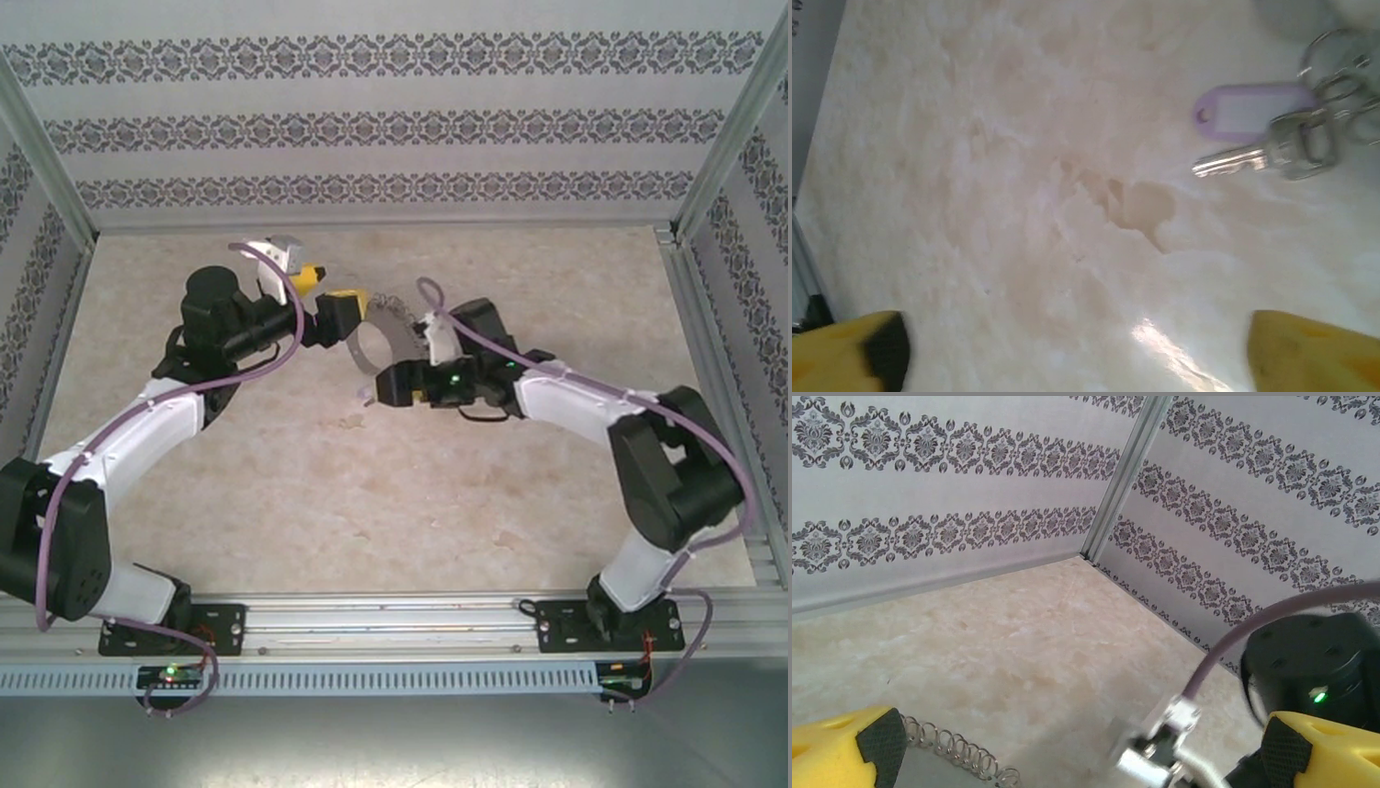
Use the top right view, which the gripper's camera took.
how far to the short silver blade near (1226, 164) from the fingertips 107 mm in a straight line.
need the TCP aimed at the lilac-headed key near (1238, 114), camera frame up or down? Shift up.
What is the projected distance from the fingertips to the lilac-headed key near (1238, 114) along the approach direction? 96 mm along the approach axis.
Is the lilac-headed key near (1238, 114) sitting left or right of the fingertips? I'm going with right.
